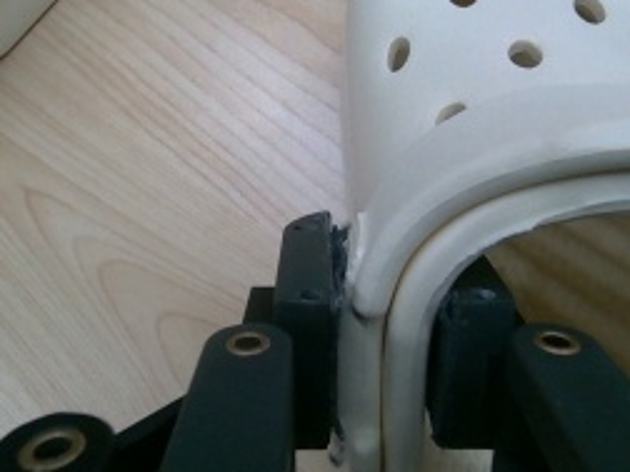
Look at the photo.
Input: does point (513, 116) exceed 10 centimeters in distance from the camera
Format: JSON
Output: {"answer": false}
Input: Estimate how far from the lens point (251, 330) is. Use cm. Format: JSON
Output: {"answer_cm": 7.5}
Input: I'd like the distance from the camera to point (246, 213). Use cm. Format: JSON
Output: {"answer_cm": 18.3}
